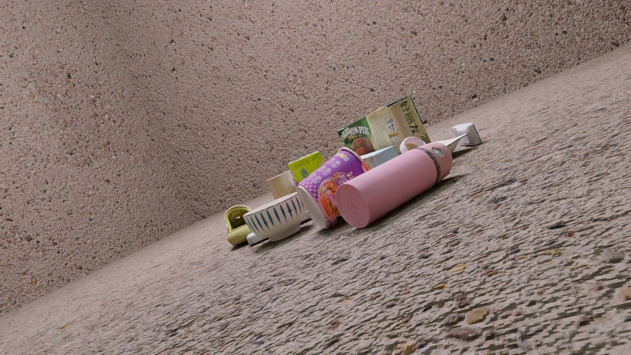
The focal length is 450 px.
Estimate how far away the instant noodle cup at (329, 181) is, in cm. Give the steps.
Opposite edges: (307, 212), (366, 164)
True size across the line of sight ≈ 11.9 cm
Size in pixels = sqrt((366 - 307)^2 + (212 - 164)^2) = 76 px
Depth = focal length * true size / size in pixels = 450 * 11.9 / 76 = 70.5 cm
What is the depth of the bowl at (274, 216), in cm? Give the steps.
Opposite edges: (250, 229), (303, 204)
True size across the line of sight ≈ 10.8 cm
Size in pixels = sqrt((303 - 250)^2 + (229 - 204)^2) = 59 px
Depth = focal length * true size / size in pixels = 450 * 10.8 / 59 = 82.4 cm
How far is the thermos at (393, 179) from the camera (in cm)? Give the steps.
Opposite edges: (340, 213), (448, 149)
True size across the line of sight ≈ 18.3 cm
Size in pixels = sqrt((448 - 340)^2 + (213 - 149)^2) = 126 px
Depth = focal length * true size / size in pixels = 450 * 18.3 / 126 = 65.4 cm
